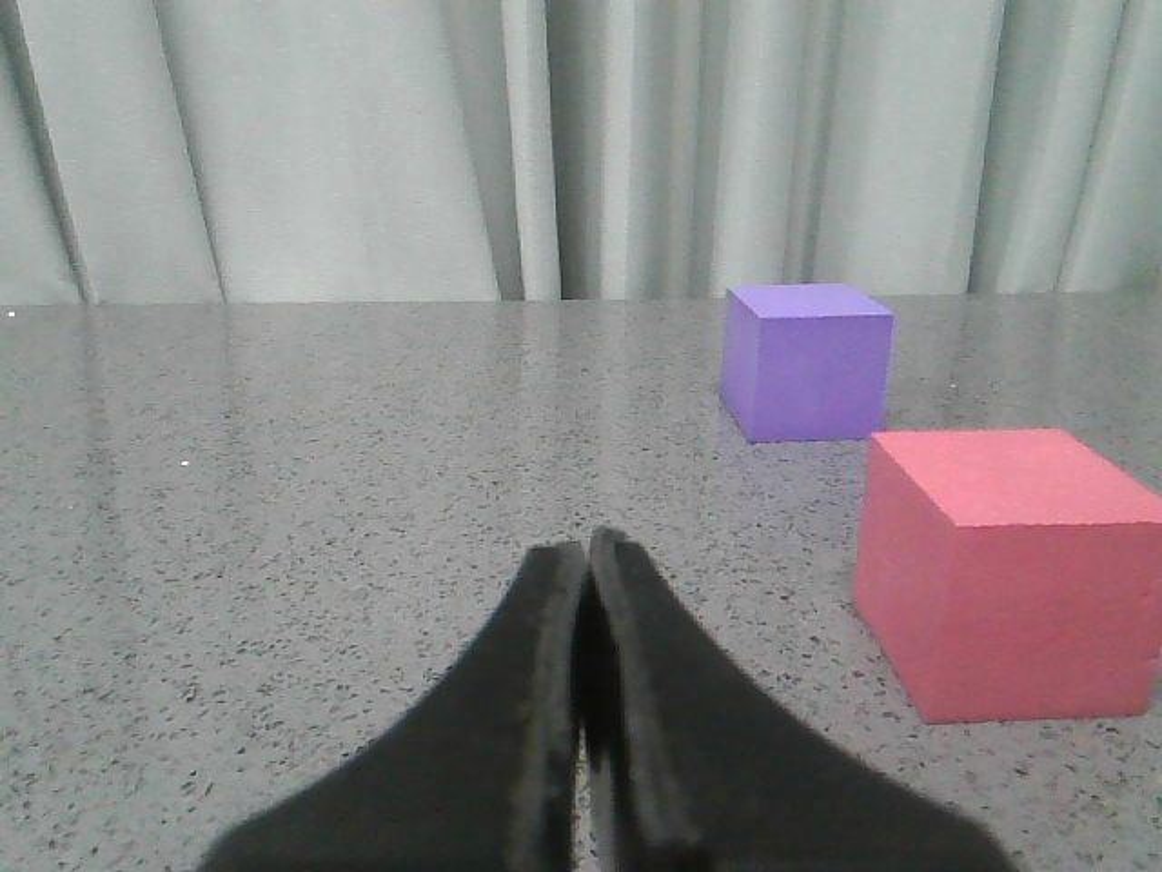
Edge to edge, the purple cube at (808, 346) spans 0.081 metres.
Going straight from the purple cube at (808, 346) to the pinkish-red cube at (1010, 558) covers 0.185 metres.
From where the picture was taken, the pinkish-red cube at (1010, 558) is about 0.220 metres away.
